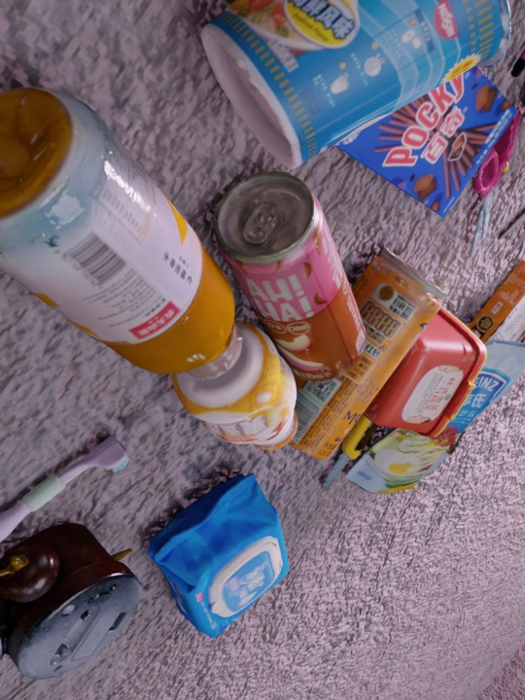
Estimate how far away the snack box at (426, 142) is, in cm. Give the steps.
Edges: (480, 68), (398, 188)
True size ≈ 8.6 cm
Apparent size = √((480 − 398)² + (188 − 68)²) = 145 px
Focal length ≈ 890 px
Distance from the camera = focal length × true size / apparent size = 890 × 8.6 / 145 = 52.8 cm
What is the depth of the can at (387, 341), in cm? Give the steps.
Edges: (417, 271), (291, 446)
True size ≈ 14.9 cm
Apparent size = √((417 − 291)² + (446 − 271)²) = 216 px
Distance from the camera = focal length × true size / apparent size = 890 × 14.9 / 216 = 61.4 cm
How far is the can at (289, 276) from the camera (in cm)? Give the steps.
Edges: (242, 178), (350, 368)
True size ≈ 12.6 cm
Apparent size = √((350 − 242)² + (368 − 178)²) = 219 px
Distance from the camera = focal length × true size / apparent size = 890 × 12.6 / 219 = 51.2 cm
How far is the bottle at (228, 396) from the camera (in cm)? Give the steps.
Edges: (173, 375), (294, 433)
True size ≈ 8.1 cm
Apparent size = √((294 − 173)² + (433 − 375)²) = 134 px
Distance from the camera = focal length × true size / apparent size = 890 × 8.1 / 134 = 53.8 cm
